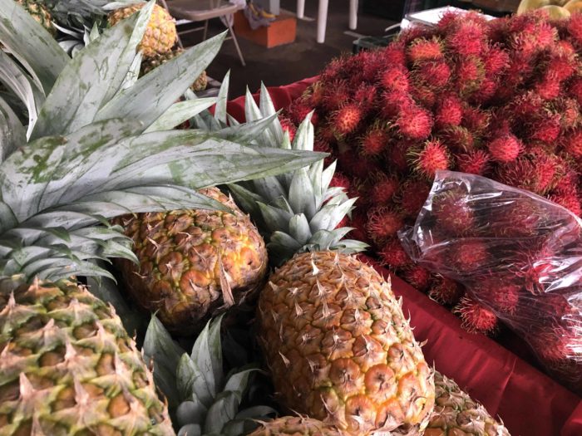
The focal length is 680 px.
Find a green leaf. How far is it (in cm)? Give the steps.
Position in the image: (161, 85)
Edge pixels: (96, 119), (224, 36)
Span in the image = √((224 - 96)² + (119 - 36)²) = 153 px
Actual span ≈ 10.6 cm
Distance from the camera = focal length × actual span / span in the image = 680 × 10.6 / 153 = 47.1 cm
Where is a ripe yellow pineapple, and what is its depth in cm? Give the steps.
Position in the image: (192, 262)
Edge pixels: (124, 281), (263, 242)
Span in the image = √((263 - 124)² + (281 - 242)²) = 144 px
Actual span ≈ 12.1 cm
Distance from the camera = focal length × actual span / span in the image = 680 × 12.1 / 144 = 57.1 cm
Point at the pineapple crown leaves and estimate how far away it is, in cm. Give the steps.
Position in the image: (295, 195)
Edge pixels: (247, 90), (317, 248)
Span in the image = √((317 - 247)² + (248 - 90)²) = 173 px
Actual span ≈ 16.4 cm
Distance from the camera = focal length × actual span / span in the image = 680 × 16.4 / 173 = 64.5 cm
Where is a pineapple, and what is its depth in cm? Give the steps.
Position in the image: (331, 307)
Edge pixels: (249, 95), (378, 432)
Span in the image = √((378 - 249)² + (432 - 95)²) = 361 px
Actual span ≈ 28.3 cm
Distance from the camera = focal length × actual span / span in the image = 680 × 28.3 / 361 = 53.3 cm
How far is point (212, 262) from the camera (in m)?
0.56
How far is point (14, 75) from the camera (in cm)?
48.2
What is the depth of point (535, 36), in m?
0.83
